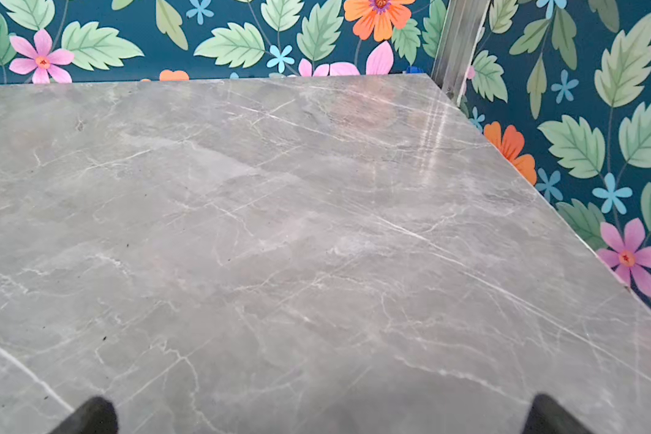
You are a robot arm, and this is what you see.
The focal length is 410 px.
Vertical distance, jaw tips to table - 103 mm
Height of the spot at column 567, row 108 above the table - 33 mm
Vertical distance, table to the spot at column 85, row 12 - 54 mm
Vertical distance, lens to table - 200 mm
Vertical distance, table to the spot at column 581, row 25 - 98 mm
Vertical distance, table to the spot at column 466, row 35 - 41 mm
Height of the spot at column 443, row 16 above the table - 52 mm
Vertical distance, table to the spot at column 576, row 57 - 74 mm
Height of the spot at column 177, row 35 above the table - 32 mm
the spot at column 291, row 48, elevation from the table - 16 mm
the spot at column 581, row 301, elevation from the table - 0 mm
